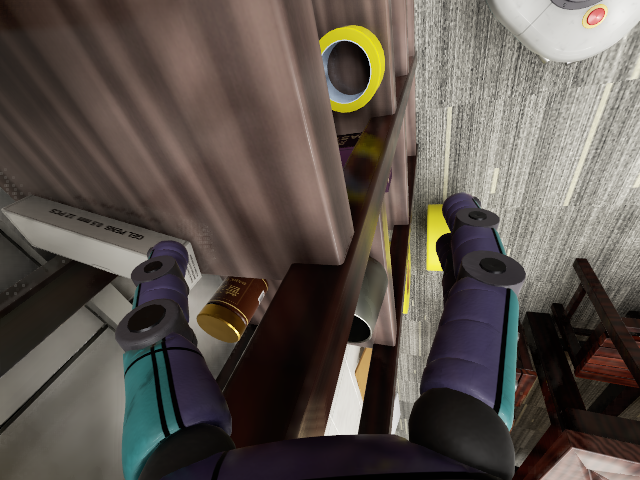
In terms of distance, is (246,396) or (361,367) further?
(361,367)

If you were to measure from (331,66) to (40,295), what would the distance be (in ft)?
1.52

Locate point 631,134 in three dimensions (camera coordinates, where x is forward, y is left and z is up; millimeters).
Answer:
(1006, -1155, 391)

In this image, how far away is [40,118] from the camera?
18.5 centimetres

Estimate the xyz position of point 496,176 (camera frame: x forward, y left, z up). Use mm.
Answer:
(1239, -806, 290)

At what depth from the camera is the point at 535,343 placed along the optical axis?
1526mm

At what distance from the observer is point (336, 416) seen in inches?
54.07

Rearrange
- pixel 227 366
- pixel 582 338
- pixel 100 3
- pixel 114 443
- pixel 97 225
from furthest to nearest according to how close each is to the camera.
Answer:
pixel 582 338
pixel 227 366
pixel 114 443
pixel 97 225
pixel 100 3

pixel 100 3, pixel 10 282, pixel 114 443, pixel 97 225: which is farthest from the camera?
pixel 114 443

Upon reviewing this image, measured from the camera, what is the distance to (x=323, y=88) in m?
0.15

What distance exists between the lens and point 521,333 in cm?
159.0

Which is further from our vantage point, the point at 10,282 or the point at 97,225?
the point at 10,282

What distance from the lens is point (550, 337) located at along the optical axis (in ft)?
5.01

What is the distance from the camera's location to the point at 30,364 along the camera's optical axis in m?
0.31

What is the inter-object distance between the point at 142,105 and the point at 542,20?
1021mm

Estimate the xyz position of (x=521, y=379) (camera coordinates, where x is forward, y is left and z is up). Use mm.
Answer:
(1455, -1080, -748)

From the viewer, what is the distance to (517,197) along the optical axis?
1270mm

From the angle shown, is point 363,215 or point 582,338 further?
point 582,338

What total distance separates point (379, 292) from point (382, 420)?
0.724 ft

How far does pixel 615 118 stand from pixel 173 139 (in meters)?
1.48

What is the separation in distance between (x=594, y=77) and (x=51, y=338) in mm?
1568

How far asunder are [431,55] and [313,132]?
1.19 meters

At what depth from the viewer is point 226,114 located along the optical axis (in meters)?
0.14
